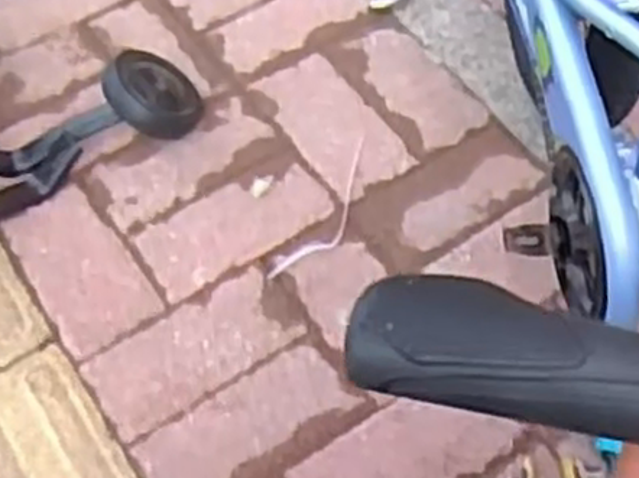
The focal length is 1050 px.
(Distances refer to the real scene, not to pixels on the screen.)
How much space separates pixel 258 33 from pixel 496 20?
0.28 metres

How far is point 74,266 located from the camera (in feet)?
3.49

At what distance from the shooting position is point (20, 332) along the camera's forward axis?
1.03m

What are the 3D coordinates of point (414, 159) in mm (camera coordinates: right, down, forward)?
(101, -85, 1113)

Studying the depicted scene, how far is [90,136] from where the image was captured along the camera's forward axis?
1.12 m

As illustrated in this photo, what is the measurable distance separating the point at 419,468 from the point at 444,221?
0.27 meters

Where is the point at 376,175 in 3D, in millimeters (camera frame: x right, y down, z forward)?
(60, -67, 1100)

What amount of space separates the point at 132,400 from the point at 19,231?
0.24m

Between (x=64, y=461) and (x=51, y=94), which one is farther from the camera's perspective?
(x=51, y=94)

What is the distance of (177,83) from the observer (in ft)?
3.78

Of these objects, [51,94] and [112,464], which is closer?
[112,464]

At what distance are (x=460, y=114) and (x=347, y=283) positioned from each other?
24.6 cm

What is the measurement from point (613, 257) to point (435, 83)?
1.475 feet

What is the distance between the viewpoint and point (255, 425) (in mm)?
949

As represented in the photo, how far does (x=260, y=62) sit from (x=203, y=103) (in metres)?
0.09

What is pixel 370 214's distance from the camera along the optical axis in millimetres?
1075

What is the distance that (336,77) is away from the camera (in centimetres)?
118.4

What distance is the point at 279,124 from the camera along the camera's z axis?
1.15 metres

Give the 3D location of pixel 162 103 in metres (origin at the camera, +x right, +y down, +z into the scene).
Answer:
(-0.166, -0.145, 1.121)

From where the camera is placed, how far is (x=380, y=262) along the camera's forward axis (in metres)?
1.04
